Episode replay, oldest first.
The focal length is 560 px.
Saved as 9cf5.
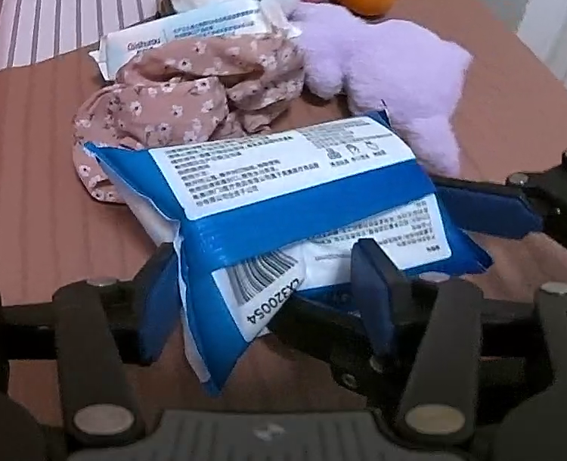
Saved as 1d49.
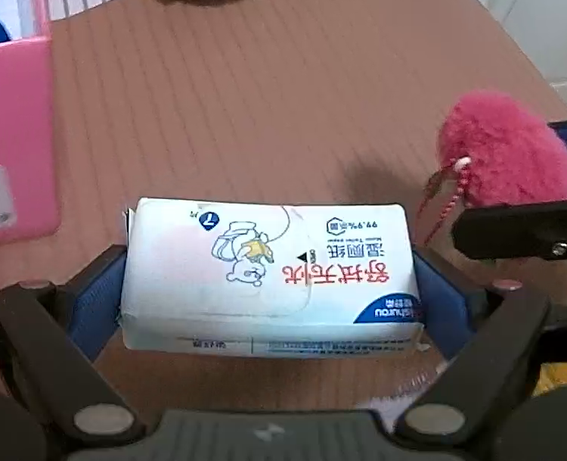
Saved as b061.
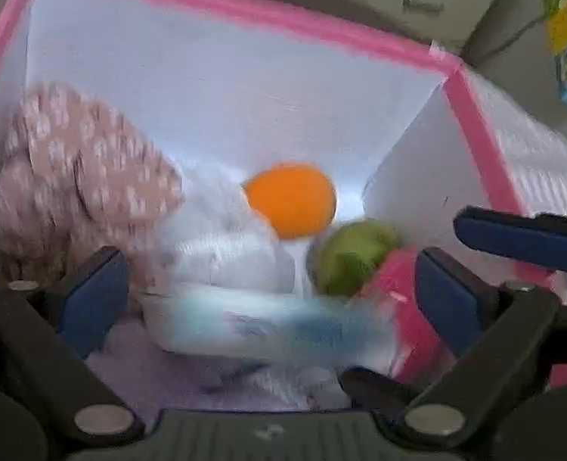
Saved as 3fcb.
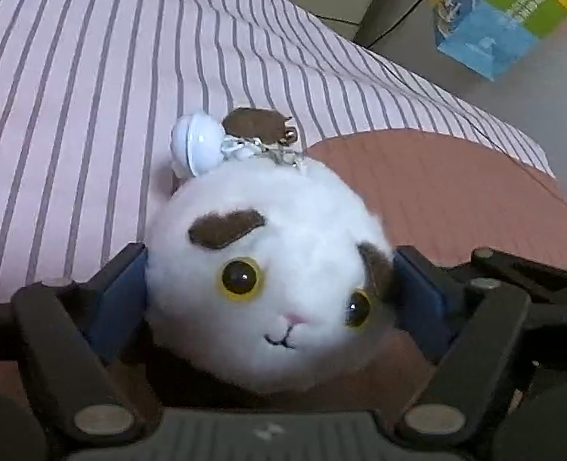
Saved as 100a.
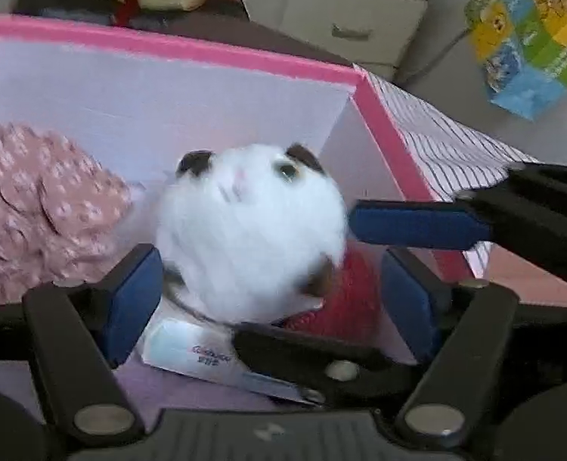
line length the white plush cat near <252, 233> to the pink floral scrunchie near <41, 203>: 9.9 cm.
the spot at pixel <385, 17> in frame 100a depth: 113.4 cm.
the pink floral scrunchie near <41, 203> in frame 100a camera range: 23.3 cm.
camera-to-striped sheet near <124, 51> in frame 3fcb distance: 25.4 cm.
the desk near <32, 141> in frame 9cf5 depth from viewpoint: 22.8 cm.
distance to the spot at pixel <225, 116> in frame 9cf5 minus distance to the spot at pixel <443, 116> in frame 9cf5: -3.9 cm.
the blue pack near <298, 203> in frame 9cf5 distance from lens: 16.9 cm.
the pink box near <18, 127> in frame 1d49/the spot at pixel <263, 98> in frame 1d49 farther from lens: The spot at pixel <263, 98> in frame 1d49.
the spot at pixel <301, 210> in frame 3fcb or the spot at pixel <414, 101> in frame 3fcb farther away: The spot at pixel <414, 101> in frame 3fcb.
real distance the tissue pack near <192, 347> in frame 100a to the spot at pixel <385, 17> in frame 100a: 108.1 cm.
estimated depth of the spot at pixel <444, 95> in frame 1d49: 34.9 cm.
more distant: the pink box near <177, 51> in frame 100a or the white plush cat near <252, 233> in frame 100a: The pink box.
